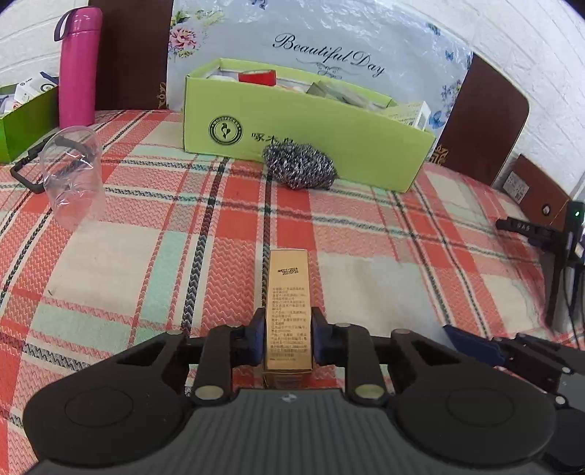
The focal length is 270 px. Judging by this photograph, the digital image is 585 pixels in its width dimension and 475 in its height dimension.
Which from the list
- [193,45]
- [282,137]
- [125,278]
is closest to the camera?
[125,278]

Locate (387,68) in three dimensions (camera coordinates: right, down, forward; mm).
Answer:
(154, -279, 336)

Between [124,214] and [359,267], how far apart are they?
0.20 meters

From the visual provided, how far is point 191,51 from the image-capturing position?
0.30 m

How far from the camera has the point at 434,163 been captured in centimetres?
46.0

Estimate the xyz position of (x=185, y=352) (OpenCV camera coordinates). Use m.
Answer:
(-0.038, 0.038, 0.089)

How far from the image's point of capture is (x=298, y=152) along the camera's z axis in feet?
0.84

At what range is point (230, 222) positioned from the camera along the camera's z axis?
8.75 inches

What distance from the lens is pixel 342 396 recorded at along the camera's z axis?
0.06 meters

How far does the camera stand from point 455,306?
214 millimetres

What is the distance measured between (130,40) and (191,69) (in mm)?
123

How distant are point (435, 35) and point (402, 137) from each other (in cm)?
24.6

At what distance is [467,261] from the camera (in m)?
0.27

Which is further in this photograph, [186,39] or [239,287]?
[186,39]

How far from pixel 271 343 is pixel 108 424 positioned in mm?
83

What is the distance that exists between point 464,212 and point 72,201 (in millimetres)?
494

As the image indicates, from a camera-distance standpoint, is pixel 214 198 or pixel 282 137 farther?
pixel 282 137

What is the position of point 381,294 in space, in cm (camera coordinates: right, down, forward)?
(7.4, 3.8, 20.6)

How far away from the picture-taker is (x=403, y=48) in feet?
1.02

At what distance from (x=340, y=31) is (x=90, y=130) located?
1.258 ft

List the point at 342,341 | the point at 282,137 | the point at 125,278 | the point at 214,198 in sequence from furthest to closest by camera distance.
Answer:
the point at 282,137 → the point at 214,198 → the point at 125,278 → the point at 342,341

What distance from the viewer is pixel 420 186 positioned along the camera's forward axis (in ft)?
1.17

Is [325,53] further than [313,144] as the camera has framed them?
Yes
